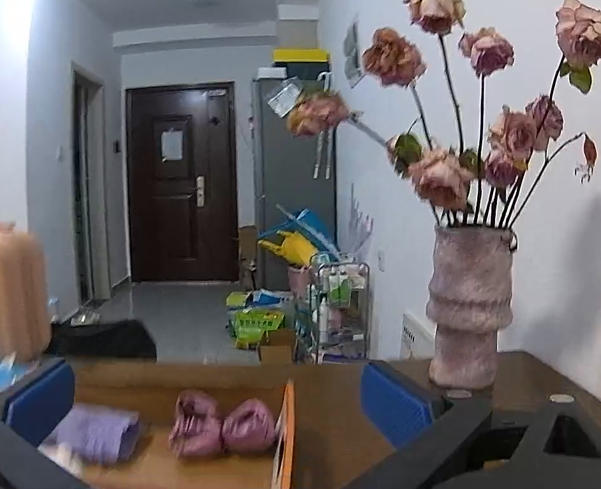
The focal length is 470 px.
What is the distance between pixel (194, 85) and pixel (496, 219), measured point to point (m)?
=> Close to 4.44m.
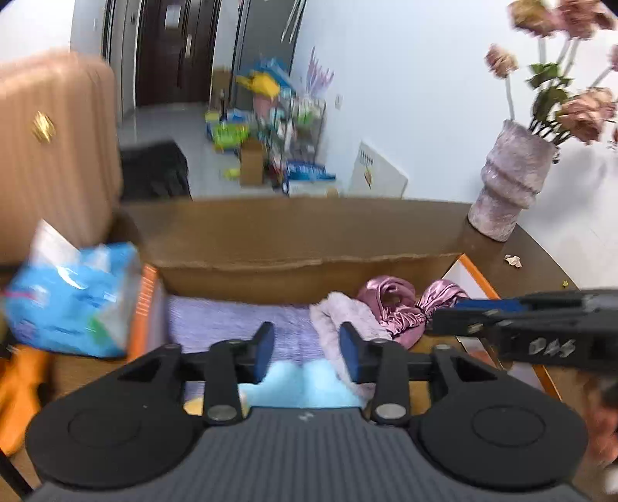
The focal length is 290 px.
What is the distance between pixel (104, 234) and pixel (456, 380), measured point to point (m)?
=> Close to 0.36m.
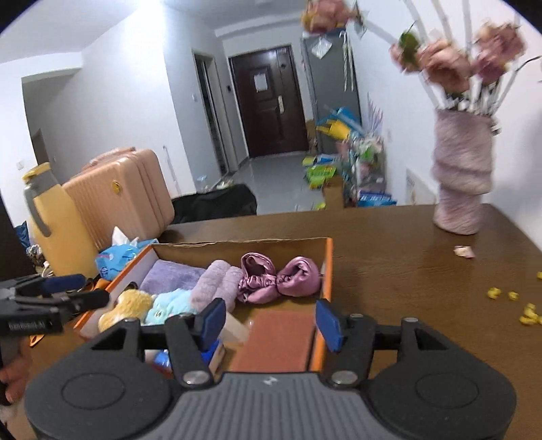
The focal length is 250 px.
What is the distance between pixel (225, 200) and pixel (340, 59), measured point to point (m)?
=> Close to 2.21m.
